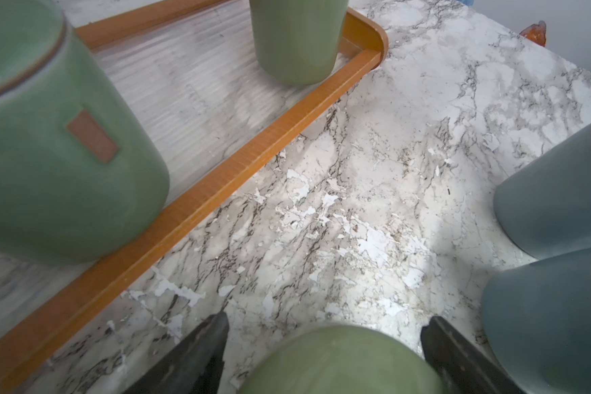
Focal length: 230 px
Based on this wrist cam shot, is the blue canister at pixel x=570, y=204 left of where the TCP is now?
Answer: no
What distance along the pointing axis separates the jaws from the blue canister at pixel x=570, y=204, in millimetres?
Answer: 78 mm
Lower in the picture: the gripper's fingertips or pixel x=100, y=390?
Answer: pixel x=100, y=390
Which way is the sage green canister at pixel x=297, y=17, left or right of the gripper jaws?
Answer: left
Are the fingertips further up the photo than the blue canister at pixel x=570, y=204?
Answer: no
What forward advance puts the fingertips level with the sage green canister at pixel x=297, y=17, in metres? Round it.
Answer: 0.12 m
